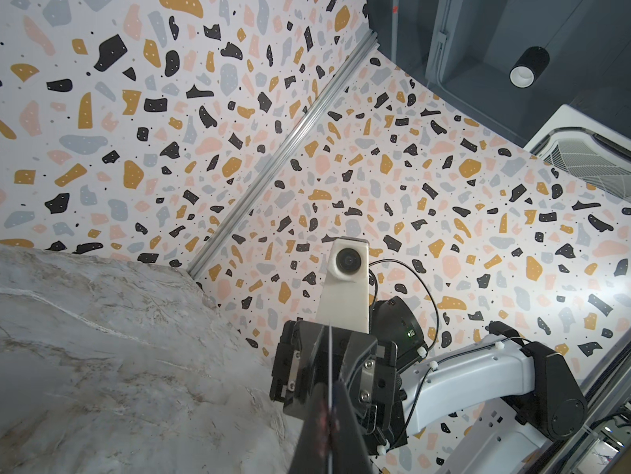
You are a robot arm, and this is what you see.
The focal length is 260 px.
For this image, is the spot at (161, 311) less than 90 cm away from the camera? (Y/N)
Y
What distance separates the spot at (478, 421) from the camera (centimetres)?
Maybe 36.6 cm.
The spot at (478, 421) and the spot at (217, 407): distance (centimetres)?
That's roughly 43.0 cm.
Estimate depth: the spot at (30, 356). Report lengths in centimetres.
It's roughly 34.3 cm from the lens.
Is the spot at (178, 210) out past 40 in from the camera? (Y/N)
N
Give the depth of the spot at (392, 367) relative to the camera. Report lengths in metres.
Around 0.221 m.
